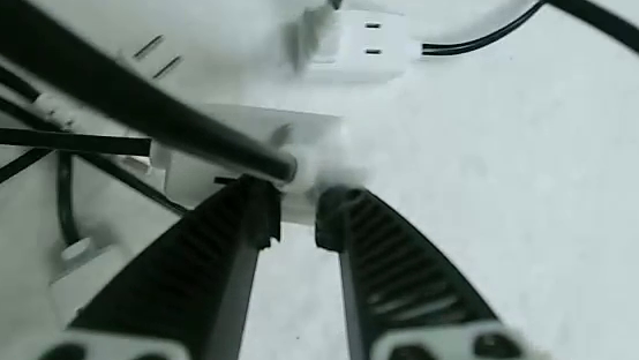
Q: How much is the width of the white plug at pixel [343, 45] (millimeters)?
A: 31 mm
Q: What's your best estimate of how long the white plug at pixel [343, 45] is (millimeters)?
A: 58 mm
